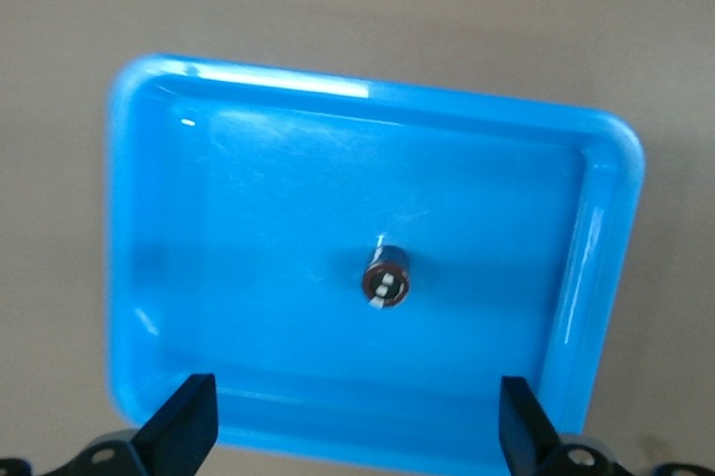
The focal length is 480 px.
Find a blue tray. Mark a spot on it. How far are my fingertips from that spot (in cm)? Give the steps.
Where the fingertips would meet: pixel (357, 403), depth ≈ 16.4 cm
Blue tray: pixel (261, 179), depth ≈ 33.1 cm
Forward = object depth - fingertip depth = 33.1 - 16.4 = 16.7 cm
Right of the fingertips ≈ -7.6 cm
Down from the fingertips ≈ -9.1 cm
Distance = √(forward² + right² + down²) = √(16.7² + (-7.6)² + (-9.1)²) = 20.5 cm
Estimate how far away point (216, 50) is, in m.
0.316
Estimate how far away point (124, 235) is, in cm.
31.2
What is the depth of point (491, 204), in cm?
32.8
